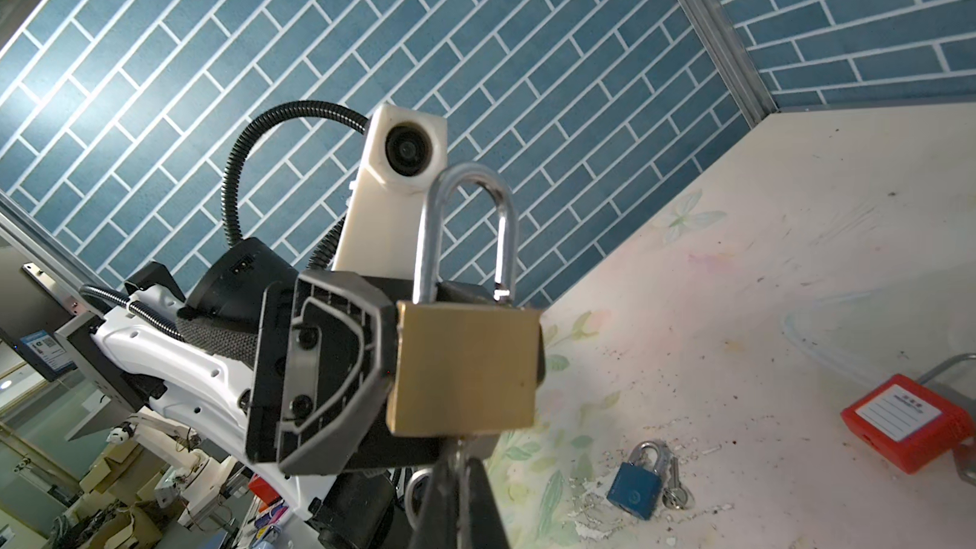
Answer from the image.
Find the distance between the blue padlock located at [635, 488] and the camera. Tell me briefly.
The estimated depth of the blue padlock located at [635, 488] from the camera is 35.4 cm.
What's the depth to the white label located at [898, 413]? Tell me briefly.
Along the camera's viewing axis, the white label located at [898, 413] is 26.2 cm out.
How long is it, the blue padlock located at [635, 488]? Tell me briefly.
The physical length of the blue padlock located at [635, 488] comes to roughly 6.6 cm.
